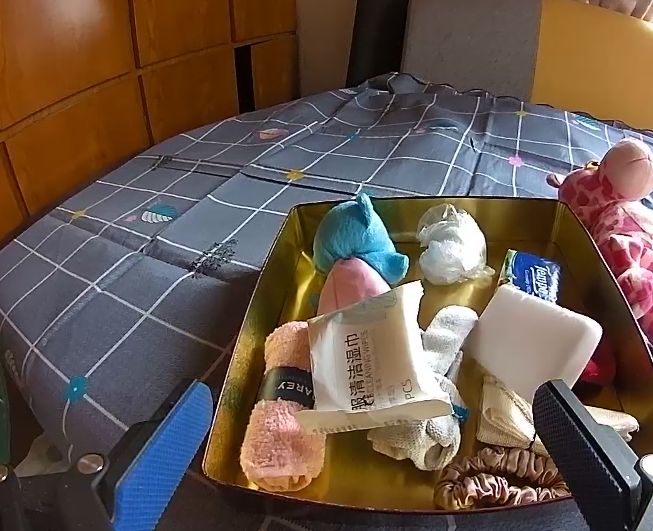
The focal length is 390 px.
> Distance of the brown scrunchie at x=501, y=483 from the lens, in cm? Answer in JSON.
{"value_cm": 17.7}
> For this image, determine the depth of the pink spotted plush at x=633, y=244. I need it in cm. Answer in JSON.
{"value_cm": 25.6}
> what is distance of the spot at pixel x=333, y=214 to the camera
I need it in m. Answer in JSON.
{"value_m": 0.316}
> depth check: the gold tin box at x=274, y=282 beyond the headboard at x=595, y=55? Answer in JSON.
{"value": false}
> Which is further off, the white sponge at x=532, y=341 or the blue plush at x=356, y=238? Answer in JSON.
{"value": "blue plush"}
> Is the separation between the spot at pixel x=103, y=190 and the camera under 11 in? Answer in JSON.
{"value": false}
